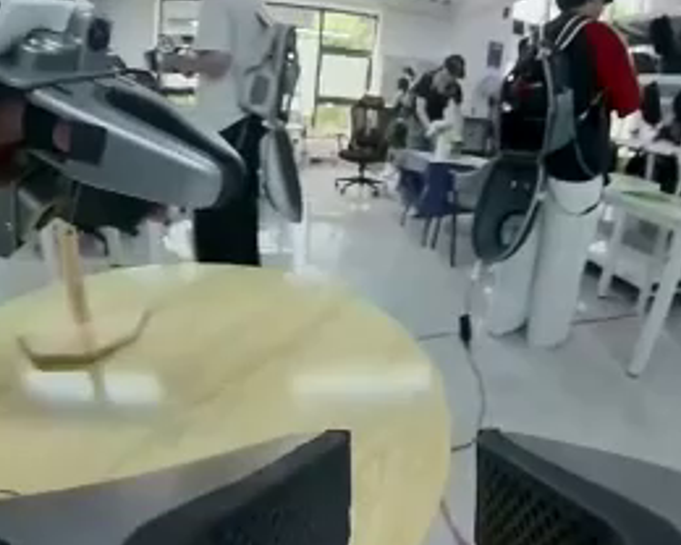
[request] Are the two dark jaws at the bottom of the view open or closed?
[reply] They are open, with a gap between them.
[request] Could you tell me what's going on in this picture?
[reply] A gripper's-eye view shows a round, pale wooden tabletop with a grey robotic arm reaching over it, in a bright room where people stand among desks and equipment.
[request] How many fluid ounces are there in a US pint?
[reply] There are 16 US fluid ounces in a US pint.
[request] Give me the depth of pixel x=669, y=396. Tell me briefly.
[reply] Depth: 134 centimetres.
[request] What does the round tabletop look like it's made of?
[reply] Pale wood or a glossy wood-look laminate.
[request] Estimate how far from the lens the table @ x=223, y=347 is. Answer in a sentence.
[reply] It's about 47 centimetres away.
